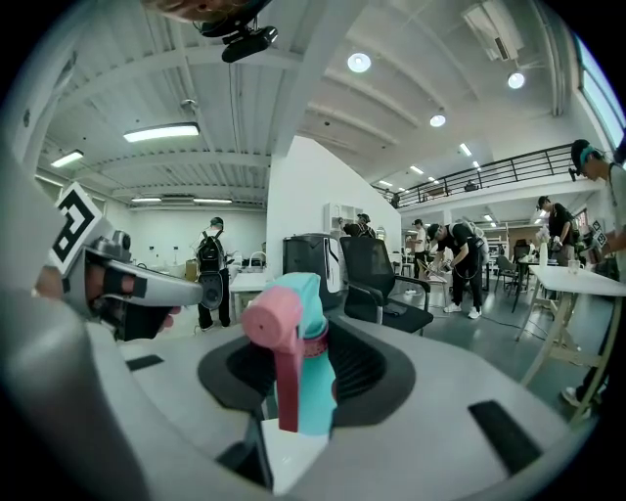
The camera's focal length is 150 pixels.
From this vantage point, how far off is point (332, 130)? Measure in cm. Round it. about 490 centimetres
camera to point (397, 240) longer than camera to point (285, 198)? yes
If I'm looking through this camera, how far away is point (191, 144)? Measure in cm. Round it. about 176 centimetres
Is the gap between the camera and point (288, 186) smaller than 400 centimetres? yes
